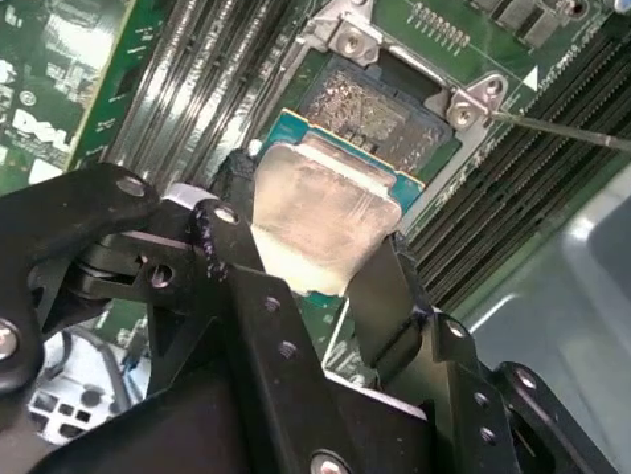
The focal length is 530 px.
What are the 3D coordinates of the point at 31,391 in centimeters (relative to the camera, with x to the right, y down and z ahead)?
(-3.4, 1.9, 6.0)

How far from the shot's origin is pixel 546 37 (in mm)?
171

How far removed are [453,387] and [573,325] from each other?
4.68 inches

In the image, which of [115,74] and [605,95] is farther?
[605,95]

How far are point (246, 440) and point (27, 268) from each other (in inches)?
1.53

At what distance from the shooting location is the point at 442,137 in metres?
0.190

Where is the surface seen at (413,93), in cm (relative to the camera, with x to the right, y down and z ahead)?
(3.3, -4.9, 18.3)

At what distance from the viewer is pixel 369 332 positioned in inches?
5.43

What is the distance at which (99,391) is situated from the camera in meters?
0.291

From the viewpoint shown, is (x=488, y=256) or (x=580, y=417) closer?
(x=580, y=417)

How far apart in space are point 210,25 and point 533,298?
15.9 cm

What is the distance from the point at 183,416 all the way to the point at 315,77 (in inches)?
5.44

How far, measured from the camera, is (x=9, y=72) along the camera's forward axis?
0.575 ft

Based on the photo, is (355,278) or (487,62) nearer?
(355,278)

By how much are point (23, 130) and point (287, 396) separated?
0.556ft

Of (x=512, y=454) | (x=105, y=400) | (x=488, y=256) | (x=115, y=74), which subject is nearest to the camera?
(x=512, y=454)

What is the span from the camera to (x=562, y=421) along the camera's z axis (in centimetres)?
10.6

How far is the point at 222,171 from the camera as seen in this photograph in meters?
0.145

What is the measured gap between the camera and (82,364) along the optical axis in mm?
276

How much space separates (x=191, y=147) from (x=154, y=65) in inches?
1.24

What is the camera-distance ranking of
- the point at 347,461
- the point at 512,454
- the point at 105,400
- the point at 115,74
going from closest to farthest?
1. the point at 347,461
2. the point at 512,454
3. the point at 115,74
4. the point at 105,400

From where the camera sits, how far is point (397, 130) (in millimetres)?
189

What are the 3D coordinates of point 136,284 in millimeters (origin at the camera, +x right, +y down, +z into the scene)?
(-35, 9, 101)
